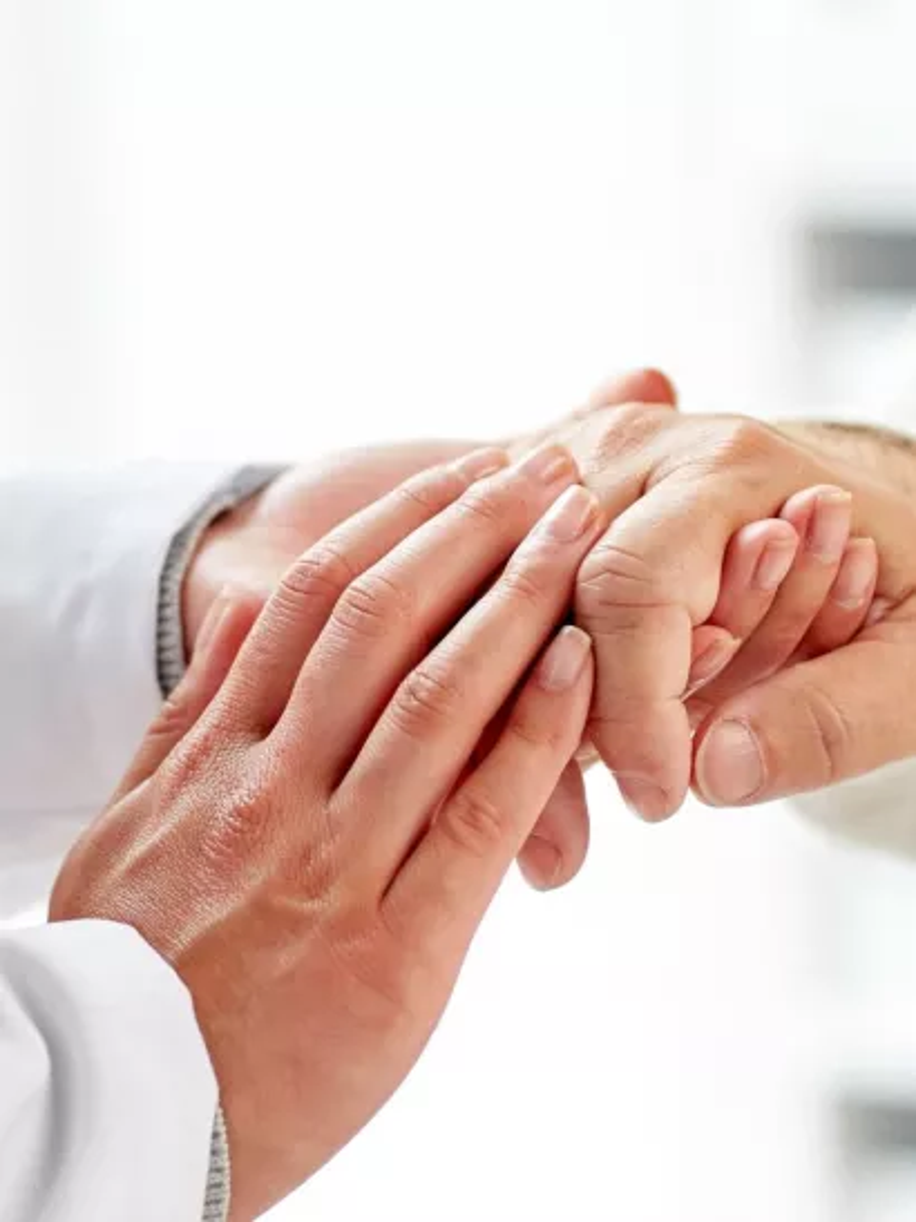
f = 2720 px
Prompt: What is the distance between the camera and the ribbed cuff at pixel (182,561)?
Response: 627 millimeters

